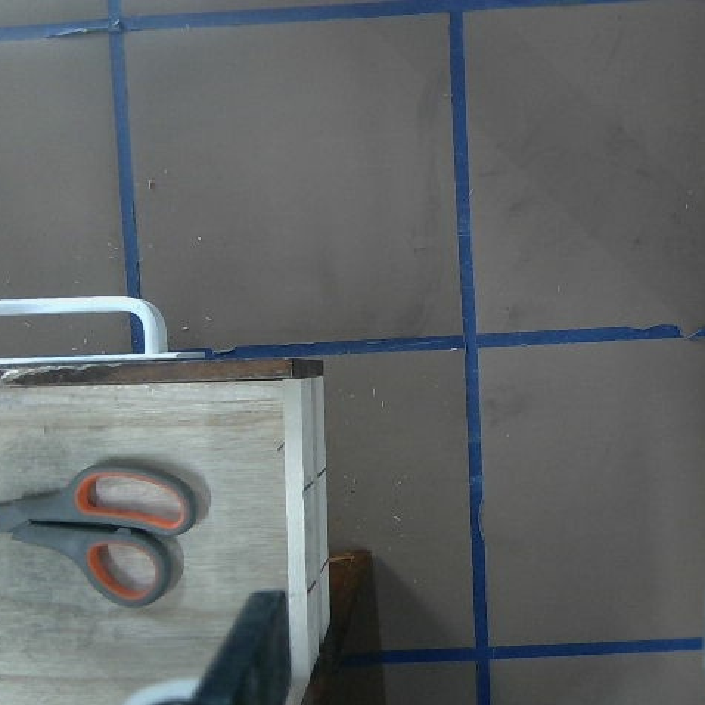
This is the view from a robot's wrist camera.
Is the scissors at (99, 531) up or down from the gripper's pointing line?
Down
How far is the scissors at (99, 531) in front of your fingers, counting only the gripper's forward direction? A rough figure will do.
21 centimetres
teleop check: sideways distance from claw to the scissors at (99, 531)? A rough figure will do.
Left: 20 centimetres
